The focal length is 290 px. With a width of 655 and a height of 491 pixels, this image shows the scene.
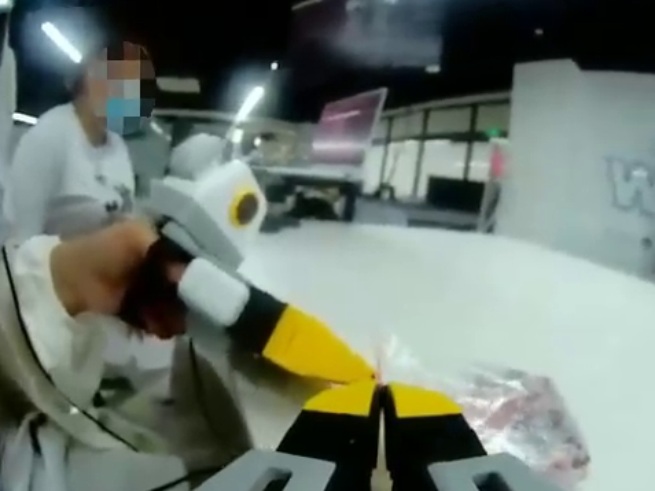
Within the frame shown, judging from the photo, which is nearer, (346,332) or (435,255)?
(346,332)

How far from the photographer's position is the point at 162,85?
4014 millimetres

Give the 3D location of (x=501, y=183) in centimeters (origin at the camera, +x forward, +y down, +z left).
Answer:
(253.5, -65.0, -175.1)

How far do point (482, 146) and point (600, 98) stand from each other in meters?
1.75

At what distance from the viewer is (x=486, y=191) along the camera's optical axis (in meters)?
2.69

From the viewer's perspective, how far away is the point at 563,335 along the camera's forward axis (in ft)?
0.74

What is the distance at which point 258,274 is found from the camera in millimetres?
330

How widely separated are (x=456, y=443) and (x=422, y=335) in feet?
0.59

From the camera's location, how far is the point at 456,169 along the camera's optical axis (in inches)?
140.20

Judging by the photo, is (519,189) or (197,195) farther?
(519,189)

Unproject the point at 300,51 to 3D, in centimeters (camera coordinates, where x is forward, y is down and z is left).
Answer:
(82.0, -64.7, 11.7)

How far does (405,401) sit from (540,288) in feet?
1.47

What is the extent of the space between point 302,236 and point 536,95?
3012 millimetres

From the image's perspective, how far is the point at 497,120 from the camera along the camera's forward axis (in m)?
2.96

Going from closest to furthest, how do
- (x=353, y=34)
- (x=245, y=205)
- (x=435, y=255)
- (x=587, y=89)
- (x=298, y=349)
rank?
(x=298, y=349) < (x=245, y=205) < (x=435, y=255) < (x=353, y=34) < (x=587, y=89)

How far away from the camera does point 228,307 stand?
0.14 meters

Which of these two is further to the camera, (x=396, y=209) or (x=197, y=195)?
(x=396, y=209)

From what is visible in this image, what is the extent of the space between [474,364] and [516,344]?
67 mm

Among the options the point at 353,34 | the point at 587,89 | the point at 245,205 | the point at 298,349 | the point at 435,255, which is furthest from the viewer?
the point at 587,89

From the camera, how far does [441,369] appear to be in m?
0.18

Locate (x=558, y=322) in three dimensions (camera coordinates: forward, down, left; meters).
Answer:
(0.256, 0.094, -0.268)

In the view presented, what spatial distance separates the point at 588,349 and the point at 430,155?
4.25m

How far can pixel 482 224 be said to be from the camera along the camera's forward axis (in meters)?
2.67
